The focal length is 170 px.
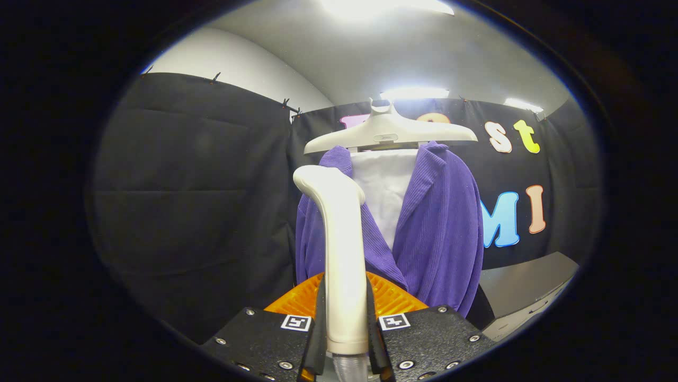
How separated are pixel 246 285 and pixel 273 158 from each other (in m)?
0.794

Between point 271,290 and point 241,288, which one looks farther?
point 271,290

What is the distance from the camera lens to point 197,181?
50.5 centimetres

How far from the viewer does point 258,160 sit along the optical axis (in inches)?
32.32

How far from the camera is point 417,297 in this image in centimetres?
22.7

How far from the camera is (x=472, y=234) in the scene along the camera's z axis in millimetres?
228

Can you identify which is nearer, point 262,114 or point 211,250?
point 211,250

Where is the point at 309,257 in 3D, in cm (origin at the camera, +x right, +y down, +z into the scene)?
(-6.9, 13.5, 32.4)

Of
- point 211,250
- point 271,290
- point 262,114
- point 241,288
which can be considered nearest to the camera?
point 211,250

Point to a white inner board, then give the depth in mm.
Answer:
(384,185), 295 mm

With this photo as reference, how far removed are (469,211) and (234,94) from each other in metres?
1.109

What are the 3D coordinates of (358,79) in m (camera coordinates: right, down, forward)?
(0.266, -2.472, 2.453)

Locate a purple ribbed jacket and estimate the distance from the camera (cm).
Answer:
(439, 234), 23.5 cm

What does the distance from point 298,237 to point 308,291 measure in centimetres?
26.9

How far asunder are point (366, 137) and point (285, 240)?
759 millimetres

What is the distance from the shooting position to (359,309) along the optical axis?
89 millimetres

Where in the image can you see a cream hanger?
(390,132)

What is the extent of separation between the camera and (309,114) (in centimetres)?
105.8

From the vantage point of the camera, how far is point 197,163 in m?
0.502

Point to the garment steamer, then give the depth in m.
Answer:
(341,244), 0.120 m

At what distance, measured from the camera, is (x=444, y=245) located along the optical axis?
24.1 cm
